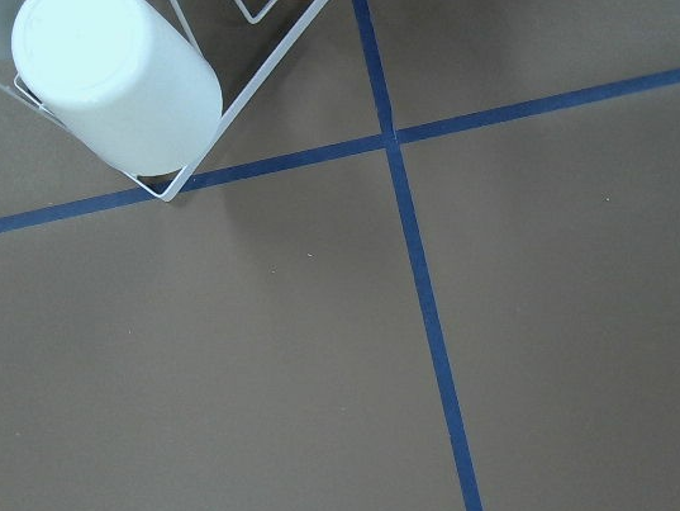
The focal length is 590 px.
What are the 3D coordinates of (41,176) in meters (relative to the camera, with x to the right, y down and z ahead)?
(-0.201, -0.053, 0.397)

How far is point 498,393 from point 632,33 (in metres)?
0.250

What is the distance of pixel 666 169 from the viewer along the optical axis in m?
0.377

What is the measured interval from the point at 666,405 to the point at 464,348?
0.128 meters

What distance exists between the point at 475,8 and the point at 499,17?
0.056ft

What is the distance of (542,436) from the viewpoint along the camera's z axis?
364 millimetres

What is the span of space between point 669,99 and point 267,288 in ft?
0.939

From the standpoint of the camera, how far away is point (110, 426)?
14.85 inches

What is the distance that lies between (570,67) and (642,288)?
0.149m

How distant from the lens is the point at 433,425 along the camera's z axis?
0.368 meters

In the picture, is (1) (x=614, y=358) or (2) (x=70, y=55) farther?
(1) (x=614, y=358)

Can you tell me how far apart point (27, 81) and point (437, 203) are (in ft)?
0.790

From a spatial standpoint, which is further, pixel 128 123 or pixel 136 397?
pixel 136 397

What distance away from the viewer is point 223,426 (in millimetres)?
374

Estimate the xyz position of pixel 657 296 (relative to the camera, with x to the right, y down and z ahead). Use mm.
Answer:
(199, 25, 369)

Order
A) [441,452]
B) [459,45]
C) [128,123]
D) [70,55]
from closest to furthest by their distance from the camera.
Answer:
[70,55] < [128,123] < [441,452] < [459,45]

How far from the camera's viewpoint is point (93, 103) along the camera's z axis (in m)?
0.237

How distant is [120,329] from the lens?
0.383m

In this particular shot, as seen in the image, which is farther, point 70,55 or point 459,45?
point 459,45

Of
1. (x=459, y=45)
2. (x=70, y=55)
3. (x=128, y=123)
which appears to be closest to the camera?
(x=70, y=55)

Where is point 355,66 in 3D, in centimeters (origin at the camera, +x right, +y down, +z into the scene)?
(1.0, -12.5, 39.4)

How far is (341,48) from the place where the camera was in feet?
1.297

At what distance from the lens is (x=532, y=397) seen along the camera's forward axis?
367 millimetres
